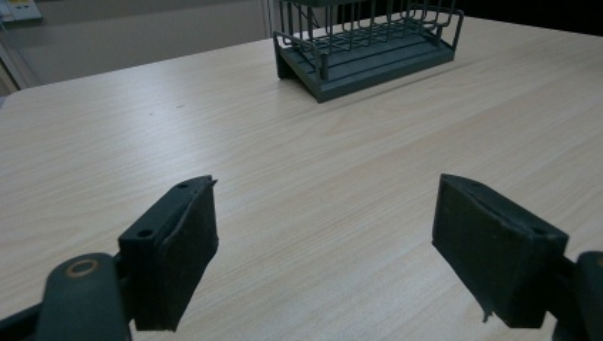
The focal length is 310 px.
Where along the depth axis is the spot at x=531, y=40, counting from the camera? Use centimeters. Approximately 52.7 centimeters.
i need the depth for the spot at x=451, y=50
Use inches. Approximately 17.4 inches.
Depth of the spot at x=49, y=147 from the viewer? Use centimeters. Approximately 30.7 centimeters.
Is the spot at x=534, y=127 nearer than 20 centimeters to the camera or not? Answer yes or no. No.
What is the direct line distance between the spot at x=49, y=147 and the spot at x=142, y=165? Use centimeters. Approximately 11.5 centimeters.
